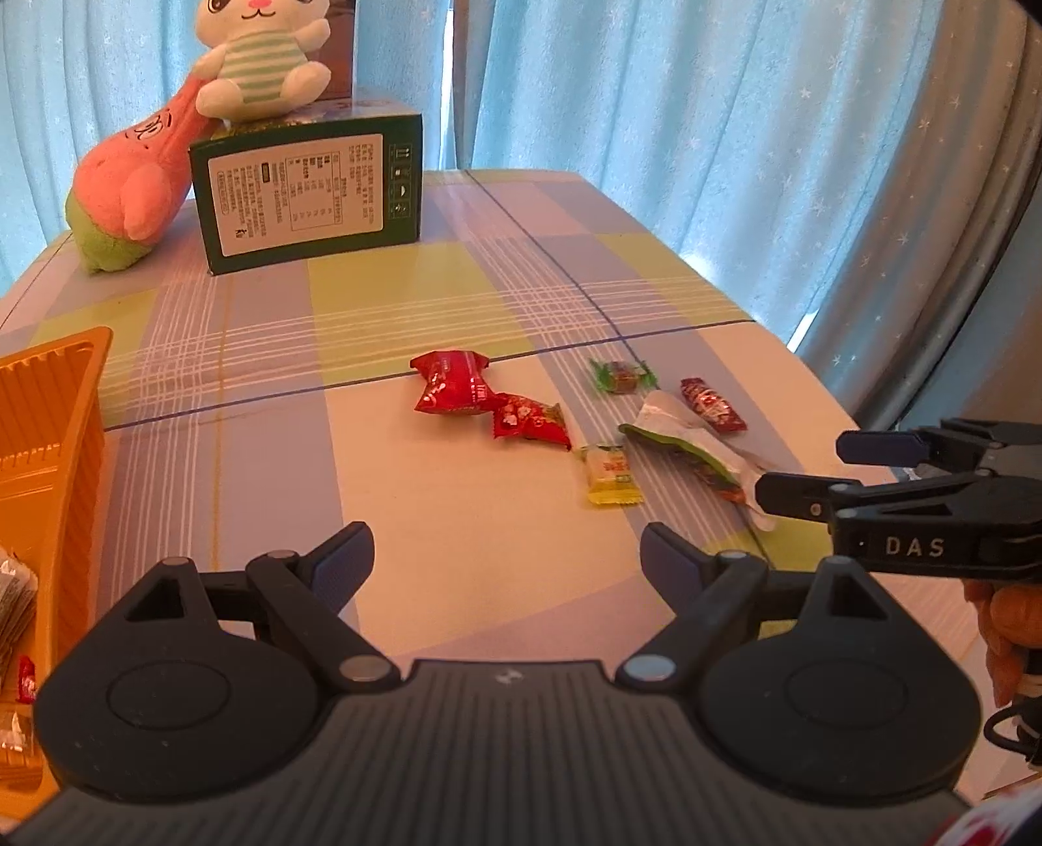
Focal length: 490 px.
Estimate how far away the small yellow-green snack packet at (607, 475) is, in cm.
27.8
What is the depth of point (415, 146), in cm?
37.7
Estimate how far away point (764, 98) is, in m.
0.620
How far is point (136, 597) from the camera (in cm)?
6.6
